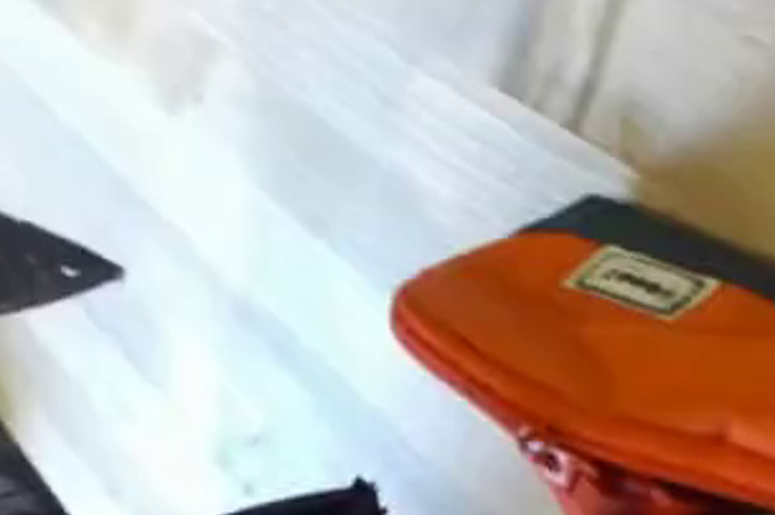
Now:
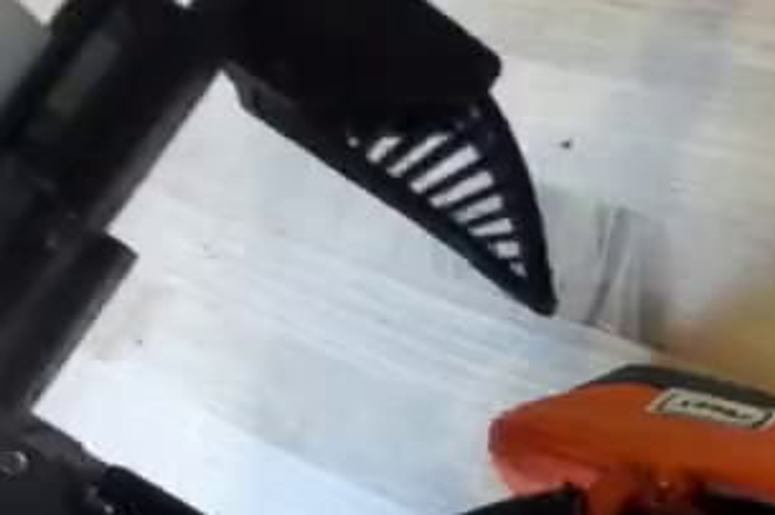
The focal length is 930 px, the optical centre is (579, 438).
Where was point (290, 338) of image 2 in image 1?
[314, 112]
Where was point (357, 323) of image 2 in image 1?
[367, 102]
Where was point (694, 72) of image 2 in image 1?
out of view
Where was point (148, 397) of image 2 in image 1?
[207, 159]
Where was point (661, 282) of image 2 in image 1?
[648, 85]
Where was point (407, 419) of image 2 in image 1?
[407, 216]
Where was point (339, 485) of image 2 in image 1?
[351, 275]
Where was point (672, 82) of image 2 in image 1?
out of view
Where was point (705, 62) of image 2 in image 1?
out of view
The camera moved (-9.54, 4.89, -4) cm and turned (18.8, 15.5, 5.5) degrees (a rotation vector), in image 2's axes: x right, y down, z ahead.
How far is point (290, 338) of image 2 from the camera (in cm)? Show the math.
Match in image 1: (314, 112)
Lens distortion: small
Without the rotation = (314, 112) rotated by (-18.8, -15.5, -5.5) degrees = (17, 452)
Disparity in x = 17 - 290 = -273 px
Pixels from centre = 17 - 579 = -562 px
Depth = (focal length * move right - pixels from centre * move ahead) / disparity = (930 * (-9.54) - (-562) * (-4)) / (-273) = (-8872.2 - 2248) / (-273) = -11120.2 / (-273) = 40.7 cm
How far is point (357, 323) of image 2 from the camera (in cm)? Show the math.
Match in image 1: (367, 102)
Lens distortion: small
Without the rotation = (367, 102) rotated by (-18.8, -15.5, -5.5) degrees = (79, 439)
Disparity in x = 79 - 357 = -278 px
Pixels from centre = 79 - 579 = -500 px
Depth = (focal length * move right - pixels from centre * move ahead) / disparity = (930 * (-9.54) - (-500) * (-4)) / (-278) = (-8872.2 - 2000) / (-278) = -10872.2 / (-278) = 39.1 cm
